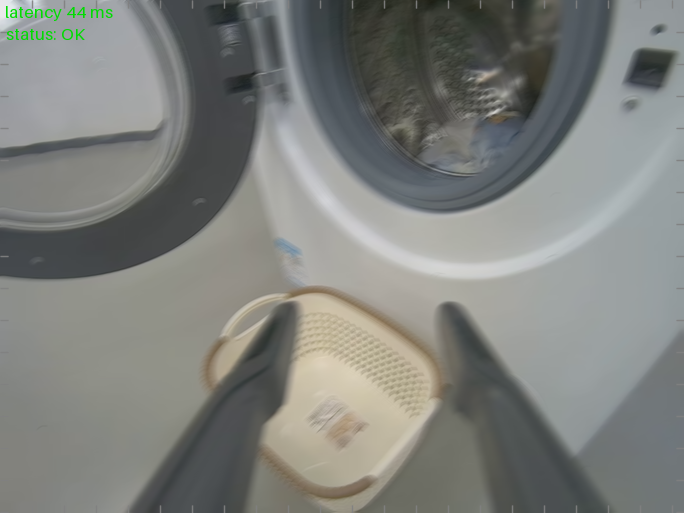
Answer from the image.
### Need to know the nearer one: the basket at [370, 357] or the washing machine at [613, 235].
the washing machine

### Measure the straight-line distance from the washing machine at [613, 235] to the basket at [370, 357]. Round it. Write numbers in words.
thirty-six centimetres

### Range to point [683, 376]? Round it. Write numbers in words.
forty-eight centimetres

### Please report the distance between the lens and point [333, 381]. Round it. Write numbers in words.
fifty-five centimetres

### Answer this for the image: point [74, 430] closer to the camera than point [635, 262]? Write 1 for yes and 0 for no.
0

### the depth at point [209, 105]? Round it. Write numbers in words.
forty centimetres

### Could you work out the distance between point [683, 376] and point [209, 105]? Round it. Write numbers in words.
seventy-five centimetres

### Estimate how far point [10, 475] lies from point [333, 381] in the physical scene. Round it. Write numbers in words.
forty-seven centimetres

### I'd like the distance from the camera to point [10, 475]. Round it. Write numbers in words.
forty-eight centimetres

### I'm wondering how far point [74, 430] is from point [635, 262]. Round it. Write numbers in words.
seventy-three centimetres

